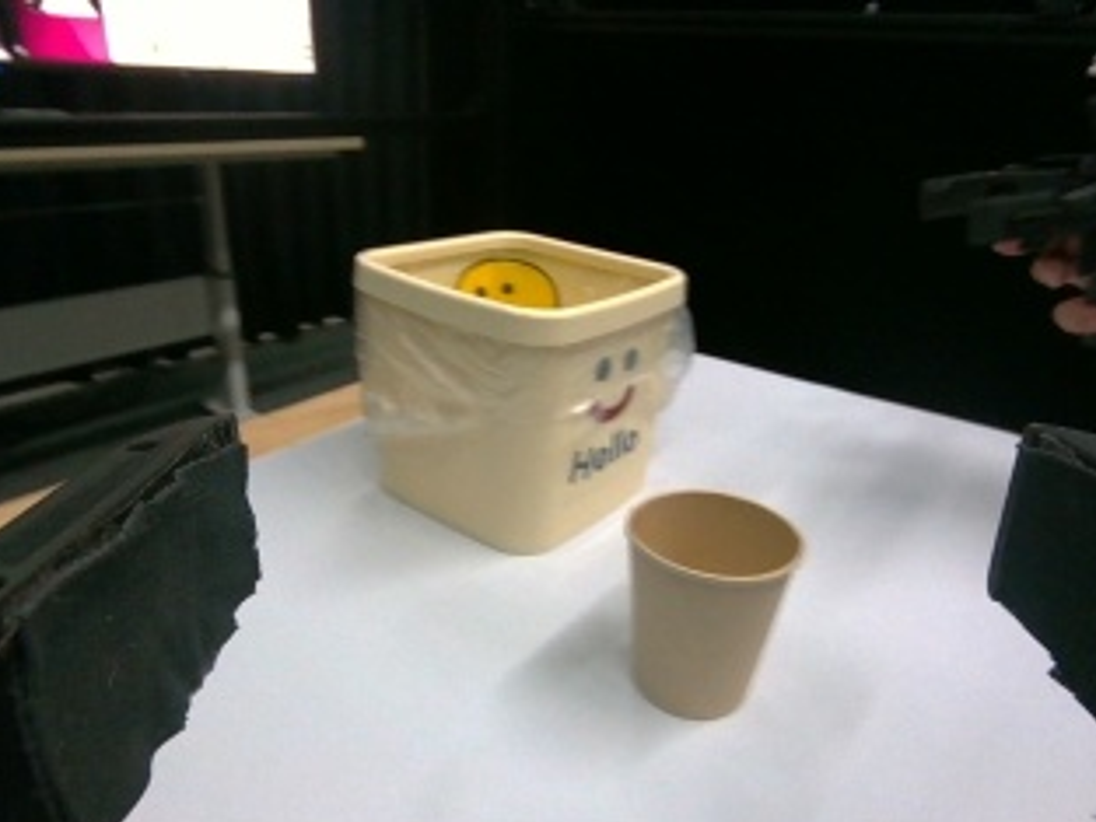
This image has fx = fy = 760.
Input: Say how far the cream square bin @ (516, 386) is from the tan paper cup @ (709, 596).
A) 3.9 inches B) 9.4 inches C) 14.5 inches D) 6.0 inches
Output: D
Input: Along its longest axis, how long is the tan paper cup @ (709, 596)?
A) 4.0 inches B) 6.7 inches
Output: A
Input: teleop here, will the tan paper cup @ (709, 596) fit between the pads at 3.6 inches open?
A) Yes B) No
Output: A
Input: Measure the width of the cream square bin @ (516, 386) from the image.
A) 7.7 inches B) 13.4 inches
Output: A
